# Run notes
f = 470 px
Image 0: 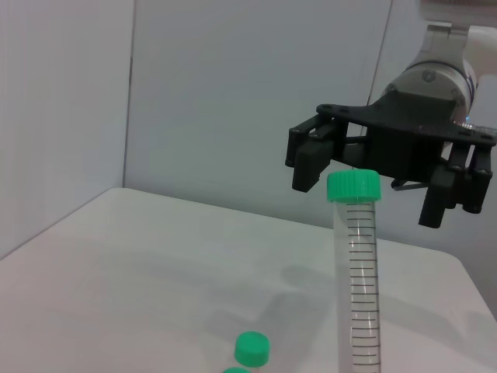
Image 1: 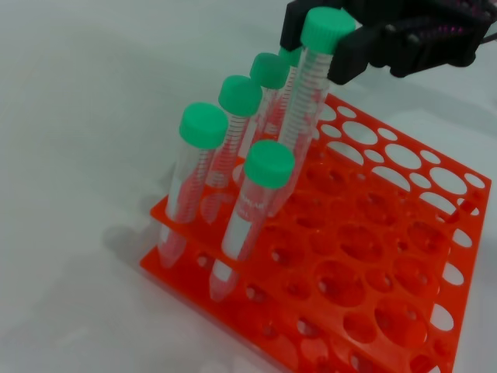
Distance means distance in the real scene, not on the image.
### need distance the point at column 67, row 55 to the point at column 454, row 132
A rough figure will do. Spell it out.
Forty centimetres

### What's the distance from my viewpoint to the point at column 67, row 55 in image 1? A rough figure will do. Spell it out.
Forty-one centimetres

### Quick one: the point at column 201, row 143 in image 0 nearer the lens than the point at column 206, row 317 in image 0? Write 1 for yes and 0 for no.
0

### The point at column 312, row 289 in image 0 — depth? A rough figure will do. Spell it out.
Fifty-nine centimetres

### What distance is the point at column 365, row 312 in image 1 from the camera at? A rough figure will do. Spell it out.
Twenty-three centimetres

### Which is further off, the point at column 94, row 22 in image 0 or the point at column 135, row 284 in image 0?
The point at column 94, row 22 in image 0

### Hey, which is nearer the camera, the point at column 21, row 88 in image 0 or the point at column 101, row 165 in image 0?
The point at column 21, row 88 in image 0

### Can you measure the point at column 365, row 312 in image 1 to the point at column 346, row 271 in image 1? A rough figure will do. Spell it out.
Three centimetres

